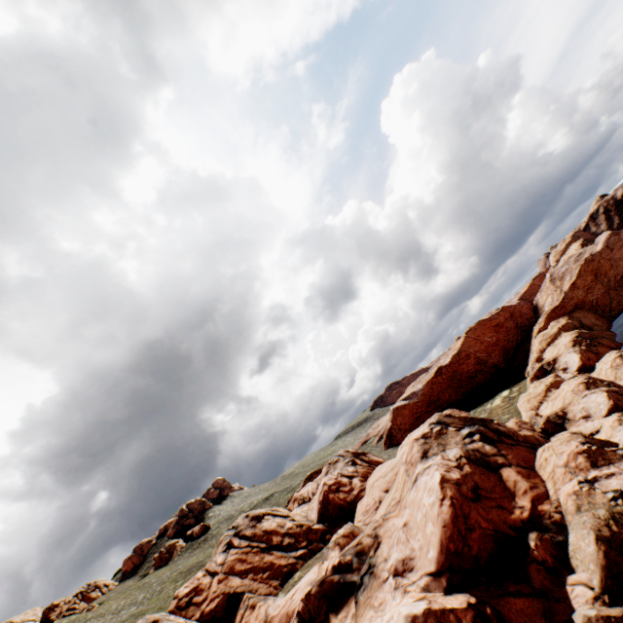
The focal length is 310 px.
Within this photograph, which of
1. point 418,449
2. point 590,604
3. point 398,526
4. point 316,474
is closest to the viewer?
point 590,604

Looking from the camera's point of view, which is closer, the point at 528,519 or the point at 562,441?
the point at 528,519

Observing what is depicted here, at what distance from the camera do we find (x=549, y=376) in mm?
33469

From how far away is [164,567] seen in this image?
63312mm

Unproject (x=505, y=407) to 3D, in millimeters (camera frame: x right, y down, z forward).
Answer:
(24548, 12120, 39375)

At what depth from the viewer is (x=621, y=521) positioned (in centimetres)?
1264

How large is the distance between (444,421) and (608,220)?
7696 centimetres

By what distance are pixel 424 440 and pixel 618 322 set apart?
33763 millimetres

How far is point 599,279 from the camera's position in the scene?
4106 centimetres

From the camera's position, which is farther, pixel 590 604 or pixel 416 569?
pixel 416 569

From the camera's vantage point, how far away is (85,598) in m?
62.5

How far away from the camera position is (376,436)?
6969 cm

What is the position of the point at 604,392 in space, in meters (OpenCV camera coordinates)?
(21.69, 6.01, 23.02)

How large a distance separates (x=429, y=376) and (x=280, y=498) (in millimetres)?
40692

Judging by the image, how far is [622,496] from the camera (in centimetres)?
1338

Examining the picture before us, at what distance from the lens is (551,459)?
1758 centimetres

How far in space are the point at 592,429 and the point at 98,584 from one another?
9229cm

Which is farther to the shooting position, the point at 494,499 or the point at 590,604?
the point at 494,499

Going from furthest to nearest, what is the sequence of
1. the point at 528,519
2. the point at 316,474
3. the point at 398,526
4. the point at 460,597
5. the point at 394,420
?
the point at 316,474 > the point at 394,420 > the point at 398,526 > the point at 528,519 > the point at 460,597

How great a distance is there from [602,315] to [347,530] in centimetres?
4156

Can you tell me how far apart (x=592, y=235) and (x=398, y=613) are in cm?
9224

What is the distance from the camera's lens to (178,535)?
240ft

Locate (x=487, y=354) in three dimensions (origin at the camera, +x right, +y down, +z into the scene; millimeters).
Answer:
(31499, 7766, 55844)
